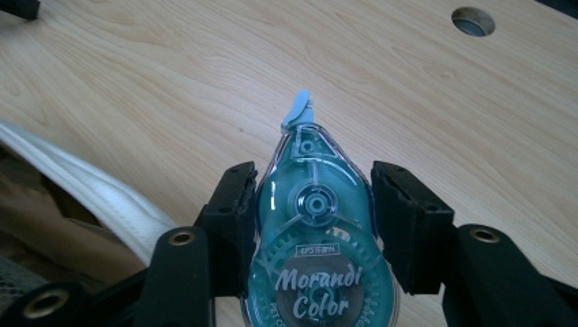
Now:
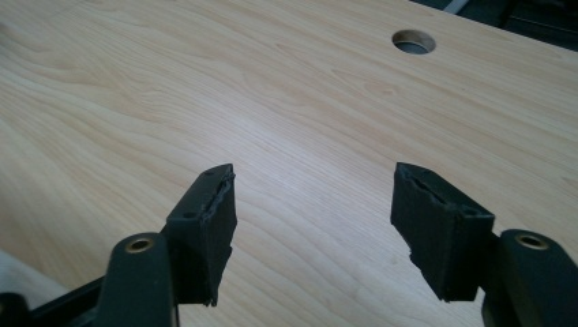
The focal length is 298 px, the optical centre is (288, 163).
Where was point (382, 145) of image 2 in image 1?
[439, 129]
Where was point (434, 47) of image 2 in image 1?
[493, 29]
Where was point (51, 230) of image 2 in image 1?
[143, 188]
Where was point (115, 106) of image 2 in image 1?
[183, 70]
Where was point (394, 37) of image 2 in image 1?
[453, 14]
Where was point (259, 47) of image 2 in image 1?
[319, 15]
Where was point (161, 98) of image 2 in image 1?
[227, 65]
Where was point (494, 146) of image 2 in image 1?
[542, 138]
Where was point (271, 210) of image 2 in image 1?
hidden
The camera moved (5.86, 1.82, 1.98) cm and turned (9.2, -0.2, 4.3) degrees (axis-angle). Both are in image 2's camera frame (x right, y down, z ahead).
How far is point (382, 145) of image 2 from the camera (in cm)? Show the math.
In image 1: (439, 129)
Lens distortion: small
With the camera's turn undone = (439, 129) rotated by (-9.2, 0.2, -4.3) degrees = (438, 166)
Disparity in x = 438 - 382 = 56 px
Pixels from centre = 438 - 288 = 150 px
Depth = (focal length × move right - pixels from centre × move ahead) / disparity = (298 × 5.86 - 150 × 1.98) / 56 = (1746.28 - 297) / 56 = 1449.28 / 56 = 25.9 cm
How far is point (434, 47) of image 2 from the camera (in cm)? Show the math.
In image 1: (493, 29)
Lens distortion: small
With the camera's turn undone = (493, 29) rotated by (-9.2, 0.2, -4.3) degrees = (474, 69)
Disparity in x = 474 - 434 = 40 px
Pixels from centre = 474 - 288 = 186 px
Depth = (focal length × move right - pixels from centre × move ahead) / disparity = (298 × 5.86 - 186 × 1.98) / 40 = (1746.28 - 368.28) / 40 = 1378 / 40 = 34.5 cm
